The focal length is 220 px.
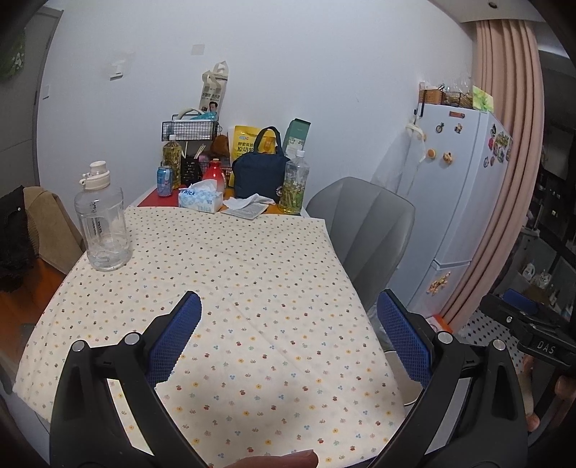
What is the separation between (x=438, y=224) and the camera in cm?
100.2

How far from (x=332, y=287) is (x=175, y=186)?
29.93 inches

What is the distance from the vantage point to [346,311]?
423mm

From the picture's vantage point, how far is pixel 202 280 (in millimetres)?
428

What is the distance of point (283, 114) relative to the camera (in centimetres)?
103.4

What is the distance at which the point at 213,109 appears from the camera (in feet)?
2.943

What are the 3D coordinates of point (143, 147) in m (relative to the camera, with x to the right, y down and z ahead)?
(-0.778, -0.449, 0.952)

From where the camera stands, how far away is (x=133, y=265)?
1.341 feet

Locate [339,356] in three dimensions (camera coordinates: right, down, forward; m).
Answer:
(0.087, 0.211, 0.322)

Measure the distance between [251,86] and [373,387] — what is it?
122.0cm

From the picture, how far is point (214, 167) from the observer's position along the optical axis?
2.589ft

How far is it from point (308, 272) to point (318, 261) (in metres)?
0.061

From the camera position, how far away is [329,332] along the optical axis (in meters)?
0.369

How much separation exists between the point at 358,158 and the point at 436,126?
540mm

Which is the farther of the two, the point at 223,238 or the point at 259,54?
the point at 259,54

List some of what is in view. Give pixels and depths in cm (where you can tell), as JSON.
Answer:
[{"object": "blue-and-white tissue box", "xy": [202, 198], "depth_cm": 67.6}, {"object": "green-and-yellow label", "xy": [294, 181], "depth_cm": 77.2}, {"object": "navy lunch bag", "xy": [259, 172], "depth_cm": 81.8}, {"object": "white cap", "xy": [97, 179]}, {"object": "blue drink can", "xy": [165, 180], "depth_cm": 73.7}]

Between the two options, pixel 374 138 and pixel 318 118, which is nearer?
pixel 318 118

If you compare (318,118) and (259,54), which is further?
(318,118)
